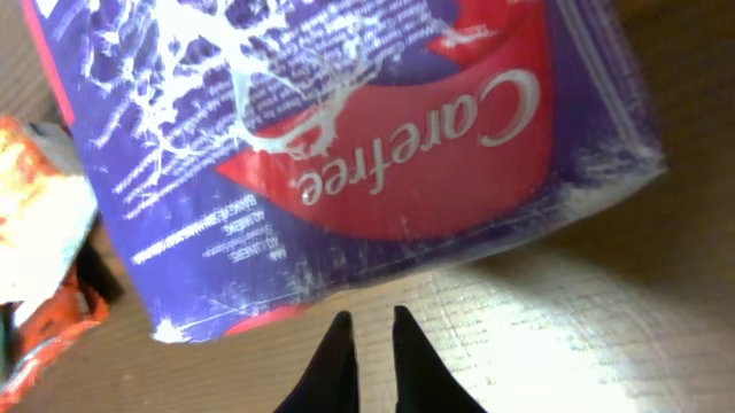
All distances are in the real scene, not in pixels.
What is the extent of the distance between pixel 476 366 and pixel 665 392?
0.05 m

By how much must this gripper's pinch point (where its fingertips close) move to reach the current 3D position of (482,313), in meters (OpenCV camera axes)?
(0.038, 0.000, 0.023)

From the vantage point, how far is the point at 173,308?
0.296ft

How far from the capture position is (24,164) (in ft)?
0.52

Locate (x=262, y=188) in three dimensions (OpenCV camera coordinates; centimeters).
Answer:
(-2.0, -0.3, 7.2)

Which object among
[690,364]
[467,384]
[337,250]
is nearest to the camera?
[337,250]

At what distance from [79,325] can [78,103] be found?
146 millimetres

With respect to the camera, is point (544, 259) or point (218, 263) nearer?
point (218, 263)

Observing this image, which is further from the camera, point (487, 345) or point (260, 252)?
point (487, 345)

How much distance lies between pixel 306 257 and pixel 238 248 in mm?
16

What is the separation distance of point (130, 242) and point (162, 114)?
0.04 m

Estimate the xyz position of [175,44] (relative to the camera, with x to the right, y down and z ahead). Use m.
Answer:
(-0.038, -0.033, 0.075)

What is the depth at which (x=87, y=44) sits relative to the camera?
8.6cm

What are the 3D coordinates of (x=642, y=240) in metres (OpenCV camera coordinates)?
(0.074, 0.009, 0.098)

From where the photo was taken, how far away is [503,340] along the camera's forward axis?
0.12m

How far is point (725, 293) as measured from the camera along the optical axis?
9.2 centimetres

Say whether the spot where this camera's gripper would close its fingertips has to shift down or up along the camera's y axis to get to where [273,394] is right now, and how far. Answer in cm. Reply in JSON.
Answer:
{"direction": "down", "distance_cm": 4.7}

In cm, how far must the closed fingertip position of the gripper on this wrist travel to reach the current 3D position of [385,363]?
4.7

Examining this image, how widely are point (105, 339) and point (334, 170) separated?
0.21 metres

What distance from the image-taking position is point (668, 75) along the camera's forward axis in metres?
0.09

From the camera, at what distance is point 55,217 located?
0.532 ft

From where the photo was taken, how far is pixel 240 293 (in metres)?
0.08

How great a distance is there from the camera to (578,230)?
103mm

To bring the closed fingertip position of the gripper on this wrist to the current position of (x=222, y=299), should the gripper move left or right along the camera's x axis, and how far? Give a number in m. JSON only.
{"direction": "left", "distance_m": 0.032}

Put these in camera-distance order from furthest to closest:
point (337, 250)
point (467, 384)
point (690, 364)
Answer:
point (467, 384) > point (690, 364) > point (337, 250)

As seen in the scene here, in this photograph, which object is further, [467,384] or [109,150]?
[467,384]

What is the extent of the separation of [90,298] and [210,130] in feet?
0.55
